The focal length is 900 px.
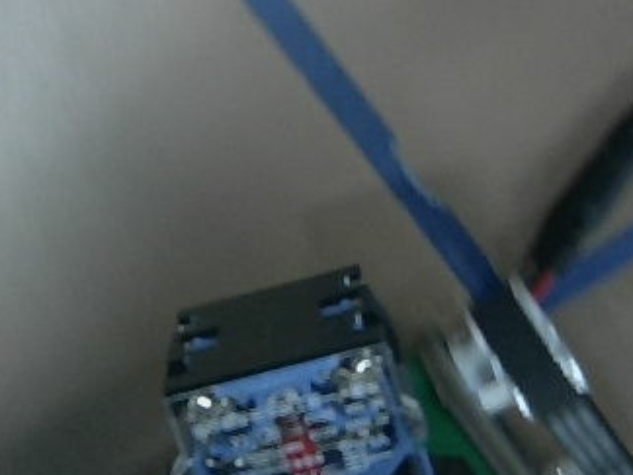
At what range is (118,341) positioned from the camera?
0.856 feet

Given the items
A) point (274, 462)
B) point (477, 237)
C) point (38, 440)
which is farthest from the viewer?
point (38, 440)

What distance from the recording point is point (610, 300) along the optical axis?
0.257m

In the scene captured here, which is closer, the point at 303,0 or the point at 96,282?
the point at 303,0

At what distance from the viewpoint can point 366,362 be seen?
0.142m

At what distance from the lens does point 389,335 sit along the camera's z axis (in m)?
0.149

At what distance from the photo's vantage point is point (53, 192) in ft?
0.803

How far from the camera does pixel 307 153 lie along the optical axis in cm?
24.1

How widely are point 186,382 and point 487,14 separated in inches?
5.23

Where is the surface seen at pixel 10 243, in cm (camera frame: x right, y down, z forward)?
(-8.6, 0.2, 25.0)

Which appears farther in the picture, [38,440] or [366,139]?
[38,440]

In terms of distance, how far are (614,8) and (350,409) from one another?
13.9 centimetres

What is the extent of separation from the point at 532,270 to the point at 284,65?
0.088m

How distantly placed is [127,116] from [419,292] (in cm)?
9.3

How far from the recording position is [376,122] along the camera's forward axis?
238 mm

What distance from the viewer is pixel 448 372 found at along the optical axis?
0.809 ft

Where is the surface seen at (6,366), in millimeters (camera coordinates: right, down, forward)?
(-92, 38, 264)

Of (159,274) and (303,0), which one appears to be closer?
(303,0)

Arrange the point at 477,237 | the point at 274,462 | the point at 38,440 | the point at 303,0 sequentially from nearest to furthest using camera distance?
1. the point at 274,462
2. the point at 303,0
3. the point at 477,237
4. the point at 38,440

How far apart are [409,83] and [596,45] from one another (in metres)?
0.047

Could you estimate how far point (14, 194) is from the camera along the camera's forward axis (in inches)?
9.64

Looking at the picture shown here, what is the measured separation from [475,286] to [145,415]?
0.103m

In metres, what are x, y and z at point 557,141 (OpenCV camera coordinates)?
(0.062, -0.025, 0.240)
